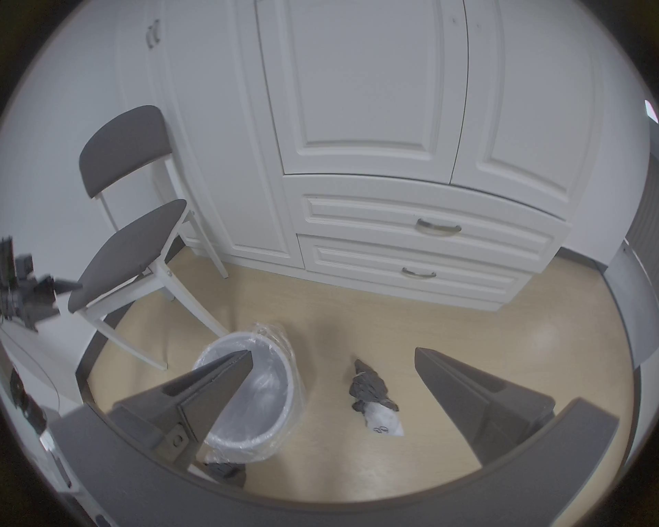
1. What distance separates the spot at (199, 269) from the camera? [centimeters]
Maybe 85.8 cm.
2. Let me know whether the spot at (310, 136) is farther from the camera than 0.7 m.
no
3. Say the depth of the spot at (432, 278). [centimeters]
Depth: 52.4 cm.
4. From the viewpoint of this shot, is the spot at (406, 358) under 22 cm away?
no
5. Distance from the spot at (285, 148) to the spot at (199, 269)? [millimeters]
Around 843 mm, point to point.
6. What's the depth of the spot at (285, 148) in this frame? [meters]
I'd estimate 0.375 m.
